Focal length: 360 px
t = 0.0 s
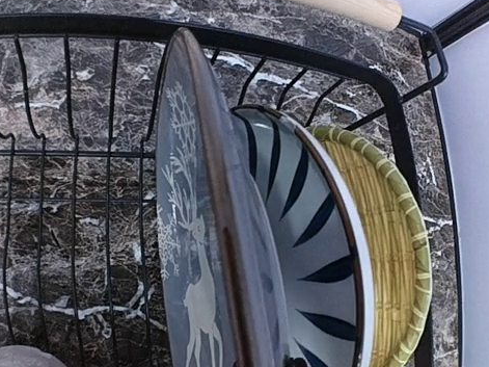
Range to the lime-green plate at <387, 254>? Roughly 0.179 m.
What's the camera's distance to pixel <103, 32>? Roughly 0.152 m.
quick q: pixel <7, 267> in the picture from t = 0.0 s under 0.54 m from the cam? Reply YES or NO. YES.
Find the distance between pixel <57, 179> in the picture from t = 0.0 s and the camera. Roughly 0.264 m.
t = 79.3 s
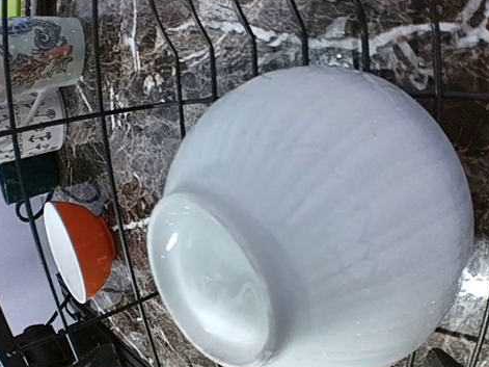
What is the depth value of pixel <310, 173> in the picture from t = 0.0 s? Roughly 0.139 m.
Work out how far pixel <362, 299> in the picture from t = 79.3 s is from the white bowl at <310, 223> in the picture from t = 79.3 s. Roughly 0.023 m.
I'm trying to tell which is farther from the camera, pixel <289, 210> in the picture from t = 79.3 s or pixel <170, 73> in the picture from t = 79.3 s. Pixel <170, 73> in the picture from t = 79.3 s.
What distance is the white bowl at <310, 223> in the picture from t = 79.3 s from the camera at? Roughly 0.077 m.
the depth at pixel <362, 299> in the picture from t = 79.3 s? Roughly 0.079 m.
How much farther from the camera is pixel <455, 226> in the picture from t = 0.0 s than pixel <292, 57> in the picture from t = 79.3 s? 0.261 m.
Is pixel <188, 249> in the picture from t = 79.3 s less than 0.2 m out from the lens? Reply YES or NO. YES.
